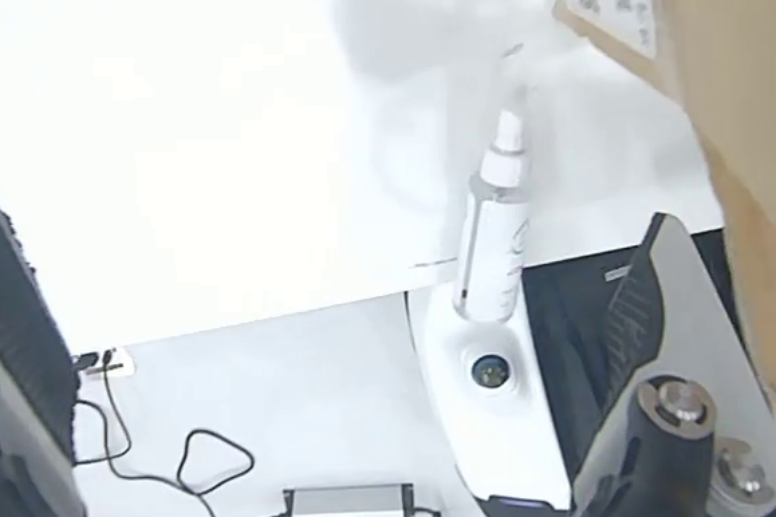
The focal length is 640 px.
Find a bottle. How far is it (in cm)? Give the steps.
Position in the image: (493, 235)
Endpoints: (482, 322), (512, 100)
Span in the image = sqrt((512 - 482)^2 + (322 - 100)^2) = 224 px
Physical span ≈ 13.9 cm
Distance = focal length * physical span / span in the image = 640 * 13.9 / 224 = 39.7 cm
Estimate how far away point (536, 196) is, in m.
0.40
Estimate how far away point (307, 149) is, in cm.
39.5
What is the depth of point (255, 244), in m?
0.43
